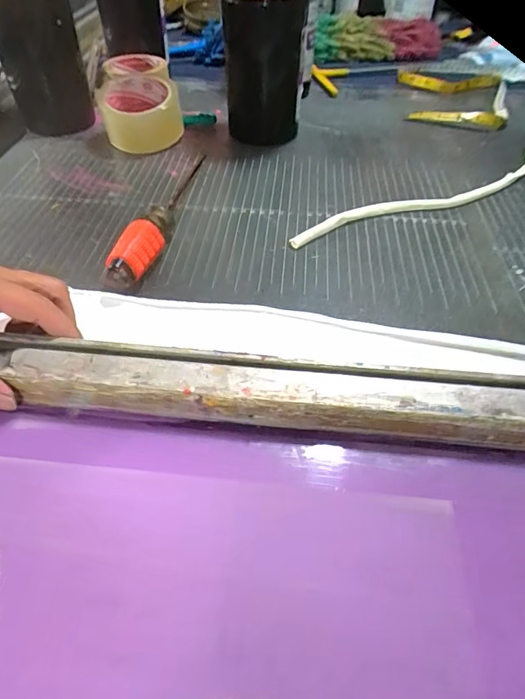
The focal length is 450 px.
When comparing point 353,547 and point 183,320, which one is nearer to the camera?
point 353,547

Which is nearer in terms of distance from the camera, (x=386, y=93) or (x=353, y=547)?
(x=353, y=547)

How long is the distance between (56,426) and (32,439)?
0.016m

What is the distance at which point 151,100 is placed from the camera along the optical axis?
1.908ft

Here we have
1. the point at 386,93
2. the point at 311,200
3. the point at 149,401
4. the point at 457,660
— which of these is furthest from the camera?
the point at 386,93

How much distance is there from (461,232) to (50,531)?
1.412ft

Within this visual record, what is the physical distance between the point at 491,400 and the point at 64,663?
0.268 meters

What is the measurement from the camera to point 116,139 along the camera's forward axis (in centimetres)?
56.9

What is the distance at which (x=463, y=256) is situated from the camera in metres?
0.424

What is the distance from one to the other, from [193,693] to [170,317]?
0.256 meters

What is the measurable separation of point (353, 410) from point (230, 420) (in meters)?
0.080

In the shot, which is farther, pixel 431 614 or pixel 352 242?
pixel 352 242

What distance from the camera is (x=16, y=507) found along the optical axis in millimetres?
260

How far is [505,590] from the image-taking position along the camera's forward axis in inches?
9.14

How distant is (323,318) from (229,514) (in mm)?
173

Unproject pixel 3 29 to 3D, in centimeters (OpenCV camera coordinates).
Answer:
(-28.7, -35.4, 50.0)

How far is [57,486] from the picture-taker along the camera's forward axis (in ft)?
0.875

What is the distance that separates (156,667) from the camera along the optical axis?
21.1 cm

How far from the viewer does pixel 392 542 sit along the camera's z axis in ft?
0.811

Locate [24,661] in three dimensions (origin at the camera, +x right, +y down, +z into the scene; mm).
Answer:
(-110, 145, 210)

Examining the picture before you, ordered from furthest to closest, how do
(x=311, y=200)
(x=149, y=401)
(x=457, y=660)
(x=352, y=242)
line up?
(x=311, y=200) → (x=352, y=242) → (x=149, y=401) → (x=457, y=660)

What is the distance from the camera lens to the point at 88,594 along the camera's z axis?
23.0 cm

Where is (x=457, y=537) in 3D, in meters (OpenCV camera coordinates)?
(0.107, 0.103, 0.248)
